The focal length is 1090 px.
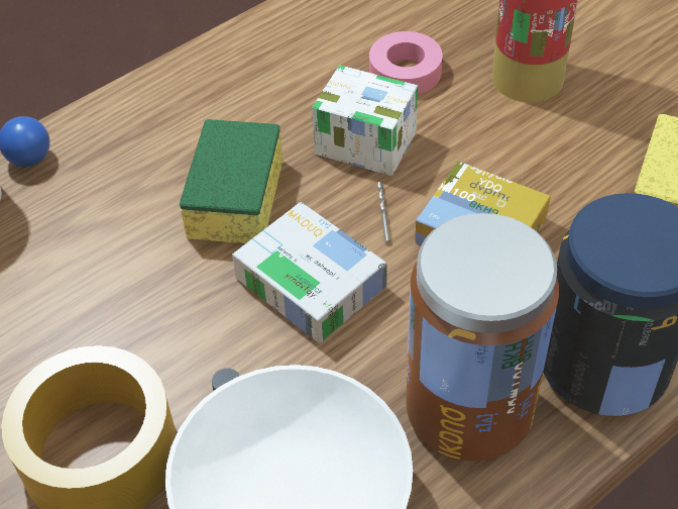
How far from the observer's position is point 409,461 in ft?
2.117

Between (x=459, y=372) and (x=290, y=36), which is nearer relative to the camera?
(x=459, y=372)

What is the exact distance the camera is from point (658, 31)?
0.957 metres

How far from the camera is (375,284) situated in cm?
76.8

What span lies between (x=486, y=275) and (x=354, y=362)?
175mm

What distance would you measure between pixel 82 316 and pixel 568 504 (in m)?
0.357

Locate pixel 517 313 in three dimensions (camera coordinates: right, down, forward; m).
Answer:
(0.094, 0.031, 0.579)

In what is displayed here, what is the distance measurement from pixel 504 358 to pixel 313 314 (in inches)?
6.82

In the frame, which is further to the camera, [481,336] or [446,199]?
[446,199]

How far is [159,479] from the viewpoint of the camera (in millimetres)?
677

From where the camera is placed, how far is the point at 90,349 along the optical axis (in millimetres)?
697

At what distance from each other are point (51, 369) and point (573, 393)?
13.10 inches

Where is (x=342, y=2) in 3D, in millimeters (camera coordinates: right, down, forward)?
(3, -230, 996)

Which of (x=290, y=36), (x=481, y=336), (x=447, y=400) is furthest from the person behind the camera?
(x=290, y=36)

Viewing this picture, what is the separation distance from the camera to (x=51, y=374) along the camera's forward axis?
26.98 inches

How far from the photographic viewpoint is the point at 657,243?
636 millimetres

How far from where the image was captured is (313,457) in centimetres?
69.2

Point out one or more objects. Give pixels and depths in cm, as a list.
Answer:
- jar (624, 302): 62.1 cm
- box (310, 271): 75.9 cm
